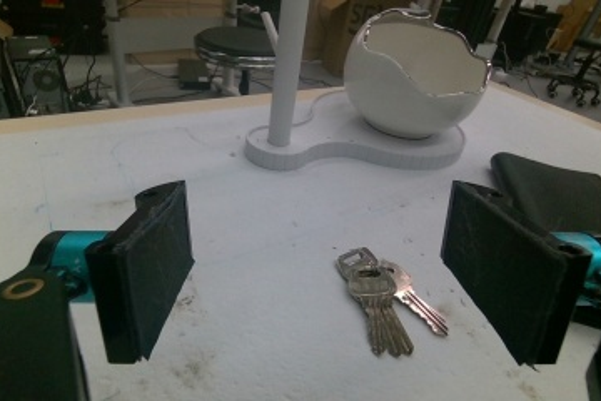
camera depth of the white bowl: 310 millimetres
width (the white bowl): 124 millimetres
